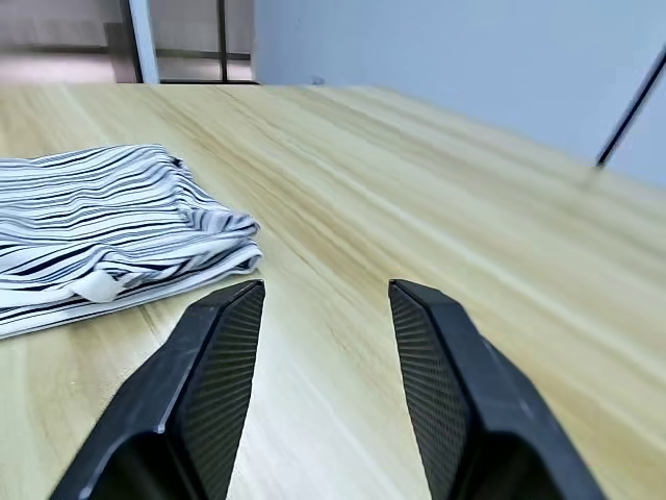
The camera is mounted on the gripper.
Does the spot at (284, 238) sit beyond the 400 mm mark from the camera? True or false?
false
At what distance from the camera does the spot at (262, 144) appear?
approximately 437 mm
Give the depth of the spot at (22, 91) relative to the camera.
approximately 469 mm
